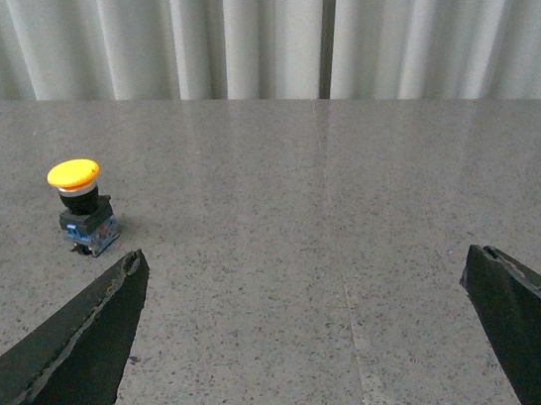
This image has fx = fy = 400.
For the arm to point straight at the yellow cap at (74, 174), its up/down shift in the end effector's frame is 8.9 cm down.
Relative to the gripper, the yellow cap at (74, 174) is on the left.
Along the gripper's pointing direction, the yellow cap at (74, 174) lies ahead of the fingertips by 19.4 cm.
